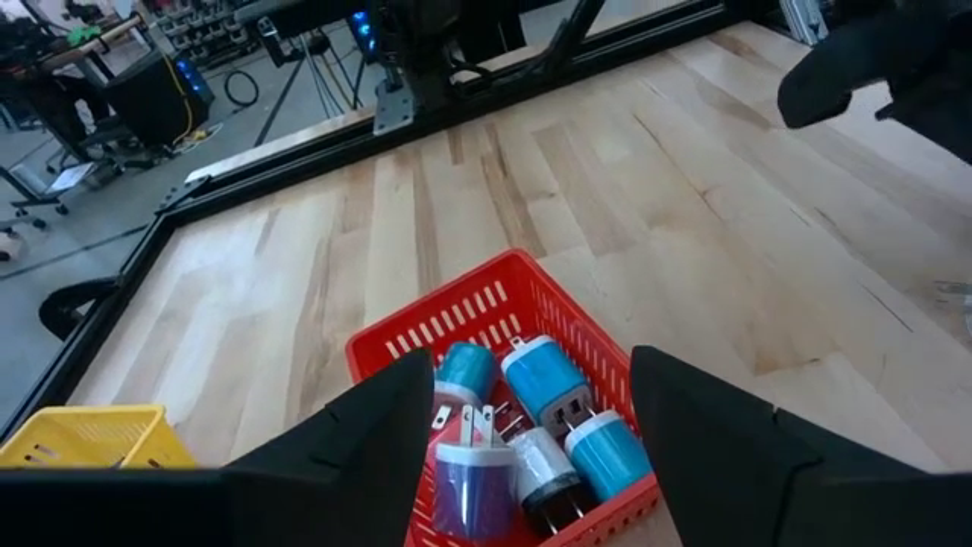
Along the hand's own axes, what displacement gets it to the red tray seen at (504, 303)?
It's 2 mm left, 60 mm down and 178 mm forward.
